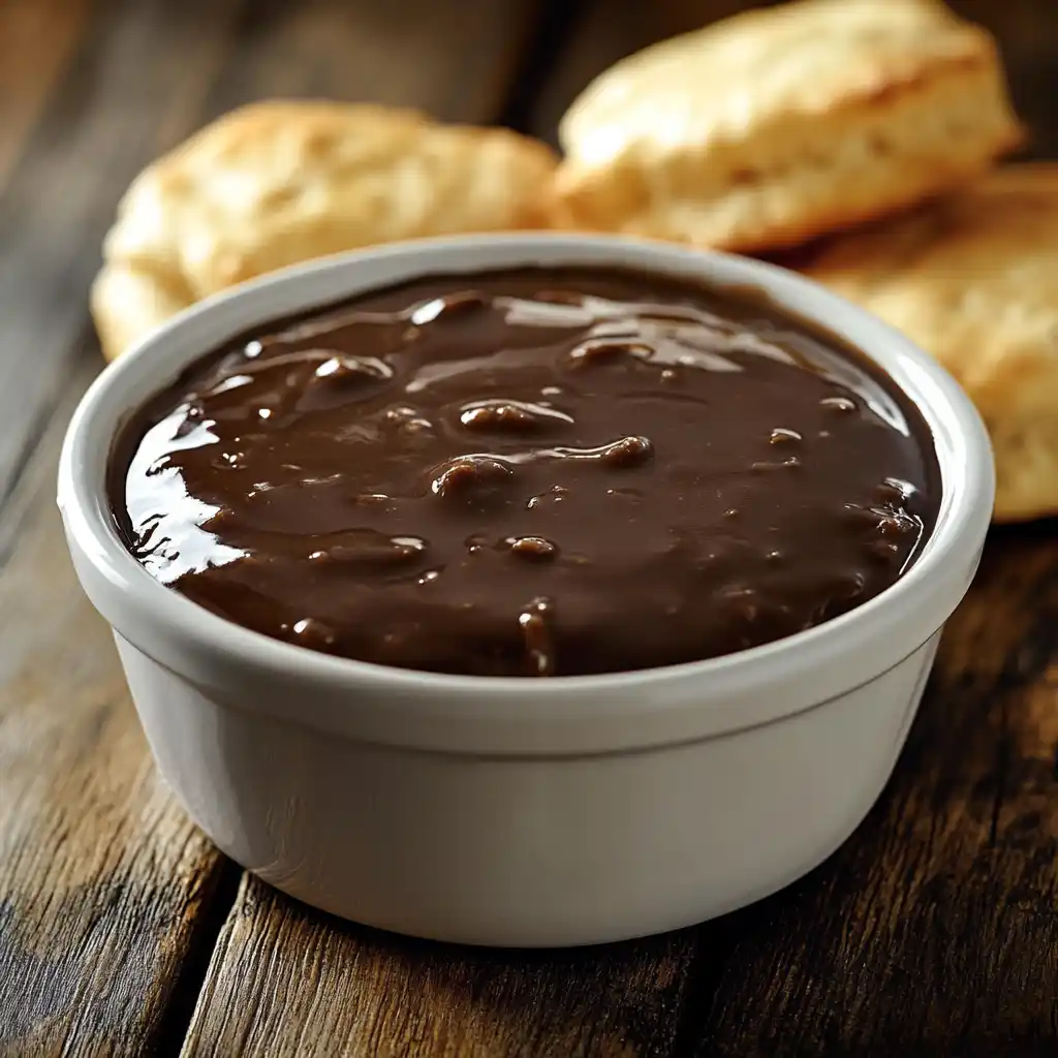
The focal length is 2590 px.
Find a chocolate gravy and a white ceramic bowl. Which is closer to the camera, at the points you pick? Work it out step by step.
Chocolate gravy: at (530, 478), depth ≈ 31.9 cm
White ceramic bowl: at (522, 749), depth ≈ 28.9 cm
Comparison: 28.9 < 31.9
Answer: white ceramic bowl
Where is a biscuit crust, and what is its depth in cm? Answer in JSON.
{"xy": [304, 199], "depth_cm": 42.1}
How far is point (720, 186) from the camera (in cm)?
41.1
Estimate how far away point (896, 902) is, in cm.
32.7
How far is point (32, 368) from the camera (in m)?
0.440
